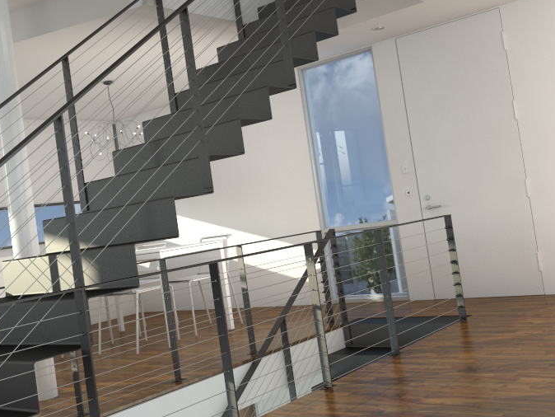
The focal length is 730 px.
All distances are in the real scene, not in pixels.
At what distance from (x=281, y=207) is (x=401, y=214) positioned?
1264 millimetres

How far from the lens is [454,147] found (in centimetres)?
585

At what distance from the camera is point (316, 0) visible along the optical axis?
14.8 feet

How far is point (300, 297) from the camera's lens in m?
6.90

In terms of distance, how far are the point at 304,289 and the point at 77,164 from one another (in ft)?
11.7

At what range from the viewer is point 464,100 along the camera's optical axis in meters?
5.78

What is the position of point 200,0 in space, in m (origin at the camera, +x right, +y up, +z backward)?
(-0.49, 1.33, -4.63)

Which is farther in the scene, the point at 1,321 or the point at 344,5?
the point at 344,5

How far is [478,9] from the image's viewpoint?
219 inches

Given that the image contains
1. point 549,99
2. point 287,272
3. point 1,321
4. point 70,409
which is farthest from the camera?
point 287,272

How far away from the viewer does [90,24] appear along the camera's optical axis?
176 inches

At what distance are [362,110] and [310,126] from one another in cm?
56

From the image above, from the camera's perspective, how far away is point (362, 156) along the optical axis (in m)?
6.45

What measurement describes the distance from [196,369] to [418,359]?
1.31m

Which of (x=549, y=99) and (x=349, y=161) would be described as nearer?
(x=549, y=99)

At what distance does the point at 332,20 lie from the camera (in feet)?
13.6

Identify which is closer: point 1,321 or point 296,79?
point 1,321

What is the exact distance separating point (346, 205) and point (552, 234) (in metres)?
1.83

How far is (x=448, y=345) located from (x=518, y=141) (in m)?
2.06

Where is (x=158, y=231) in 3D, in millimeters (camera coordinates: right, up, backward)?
(-496, -94, -3034)

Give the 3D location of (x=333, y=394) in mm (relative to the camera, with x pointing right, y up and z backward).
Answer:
(258, -864, -3441)

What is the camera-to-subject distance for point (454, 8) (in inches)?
214

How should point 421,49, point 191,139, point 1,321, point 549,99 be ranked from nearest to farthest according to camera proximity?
1. point 1,321
2. point 191,139
3. point 549,99
4. point 421,49
